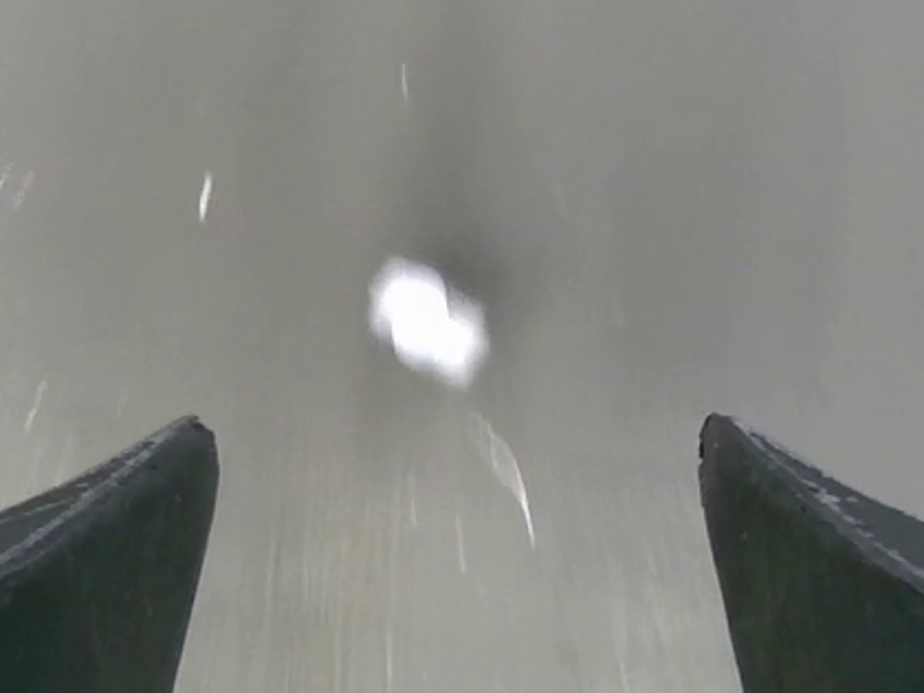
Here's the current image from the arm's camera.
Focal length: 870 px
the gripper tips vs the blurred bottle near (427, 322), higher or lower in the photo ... lower
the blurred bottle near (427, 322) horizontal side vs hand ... left
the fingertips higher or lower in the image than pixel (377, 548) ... higher
